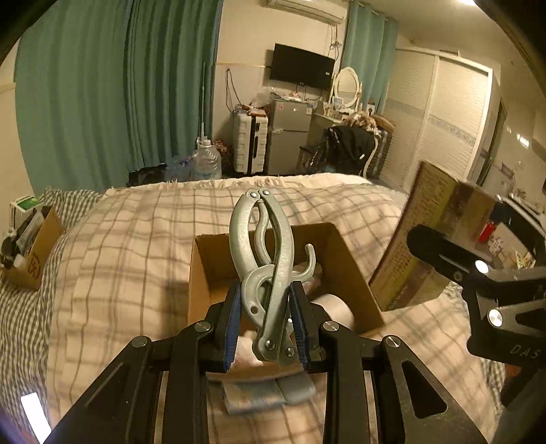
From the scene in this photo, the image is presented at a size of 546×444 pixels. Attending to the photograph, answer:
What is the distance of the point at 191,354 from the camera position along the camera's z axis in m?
0.06

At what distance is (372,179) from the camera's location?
250.4 centimetres

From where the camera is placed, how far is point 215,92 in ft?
5.77

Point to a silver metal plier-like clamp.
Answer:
[266,260]

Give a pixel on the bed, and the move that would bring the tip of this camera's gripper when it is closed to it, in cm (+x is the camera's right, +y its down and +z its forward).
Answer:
[130, 239], offset (-25.1, -2.3, 20.4)

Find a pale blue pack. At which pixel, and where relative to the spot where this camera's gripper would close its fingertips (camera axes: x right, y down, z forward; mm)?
(253,398), offset (-14, 168, 69)

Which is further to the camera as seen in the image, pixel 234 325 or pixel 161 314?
pixel 161 314

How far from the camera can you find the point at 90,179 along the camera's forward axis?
1.00 metres

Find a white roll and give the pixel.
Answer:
(336, 304)

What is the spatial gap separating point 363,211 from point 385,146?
2.47m

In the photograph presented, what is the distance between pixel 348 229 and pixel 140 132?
2.27m

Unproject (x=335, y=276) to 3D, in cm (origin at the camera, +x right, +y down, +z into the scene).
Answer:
(11.4, 6.8, 31.8)

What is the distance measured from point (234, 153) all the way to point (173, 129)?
75.0 centimetres

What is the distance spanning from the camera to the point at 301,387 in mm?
223

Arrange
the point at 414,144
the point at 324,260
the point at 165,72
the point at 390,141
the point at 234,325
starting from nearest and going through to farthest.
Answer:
the point at 234,325, the point at 324,260, the point at 165,72, the point at 414,144, the point at 390,141

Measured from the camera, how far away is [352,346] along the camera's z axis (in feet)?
0.22

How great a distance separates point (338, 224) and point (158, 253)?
1.180 ft

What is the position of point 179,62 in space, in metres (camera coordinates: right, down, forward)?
(-0.835, -1.676, 1.423)

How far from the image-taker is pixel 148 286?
0.931 feet

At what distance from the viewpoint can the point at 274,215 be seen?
152 millimetres

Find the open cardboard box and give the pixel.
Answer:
(205, 270)

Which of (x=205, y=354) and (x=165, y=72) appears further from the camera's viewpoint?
(x=165, y=72)
